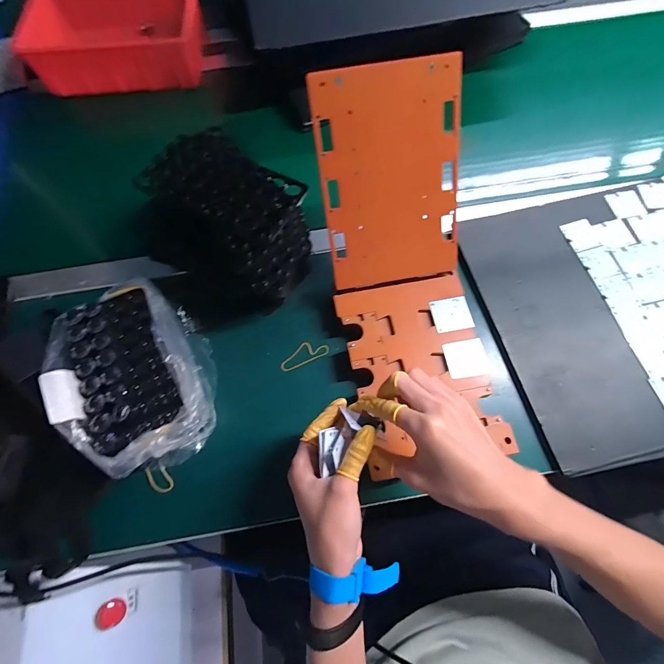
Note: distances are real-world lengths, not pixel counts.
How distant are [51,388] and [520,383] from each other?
549mm

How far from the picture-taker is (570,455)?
41.8 cm

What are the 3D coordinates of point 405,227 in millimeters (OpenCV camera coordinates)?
(92, -130, 443)

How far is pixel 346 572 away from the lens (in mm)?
295

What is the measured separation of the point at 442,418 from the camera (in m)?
0.291

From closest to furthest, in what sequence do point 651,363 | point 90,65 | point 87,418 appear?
1. point 87,418
2. point 651,363
3. point 90,65

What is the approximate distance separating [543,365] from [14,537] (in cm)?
63.7

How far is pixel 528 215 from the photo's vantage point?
0.537 meters

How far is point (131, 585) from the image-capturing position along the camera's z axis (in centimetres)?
46.5

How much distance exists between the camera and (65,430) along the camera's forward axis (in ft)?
1.230

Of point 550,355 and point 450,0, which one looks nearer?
point 550,355

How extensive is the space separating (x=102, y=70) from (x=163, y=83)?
0.317ft

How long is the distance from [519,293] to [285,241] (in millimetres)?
328

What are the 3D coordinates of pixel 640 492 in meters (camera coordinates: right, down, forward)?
(0.664, 0.346, 0.767)

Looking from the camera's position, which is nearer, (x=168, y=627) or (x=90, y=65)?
(x=168, y=627)

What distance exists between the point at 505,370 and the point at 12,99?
93.9 cm

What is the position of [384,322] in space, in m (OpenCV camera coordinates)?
(0.069, -0.012, 0.463)

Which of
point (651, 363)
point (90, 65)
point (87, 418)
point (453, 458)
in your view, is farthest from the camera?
point (90, 65)

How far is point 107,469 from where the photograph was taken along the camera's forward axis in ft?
1.227

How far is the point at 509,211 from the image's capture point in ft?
1.770

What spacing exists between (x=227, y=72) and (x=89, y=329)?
1.902 feet

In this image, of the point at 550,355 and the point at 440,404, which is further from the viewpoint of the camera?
the point at 550,355

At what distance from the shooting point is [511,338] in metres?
0.470
